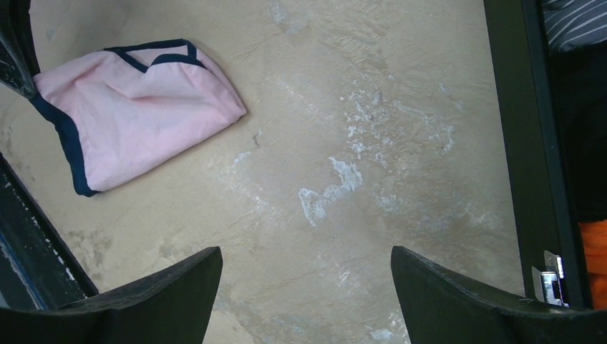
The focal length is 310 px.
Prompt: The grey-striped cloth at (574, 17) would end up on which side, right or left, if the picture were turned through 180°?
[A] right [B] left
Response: B

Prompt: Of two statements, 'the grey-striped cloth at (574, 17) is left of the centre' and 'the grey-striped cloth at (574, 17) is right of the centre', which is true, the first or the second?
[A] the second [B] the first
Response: A

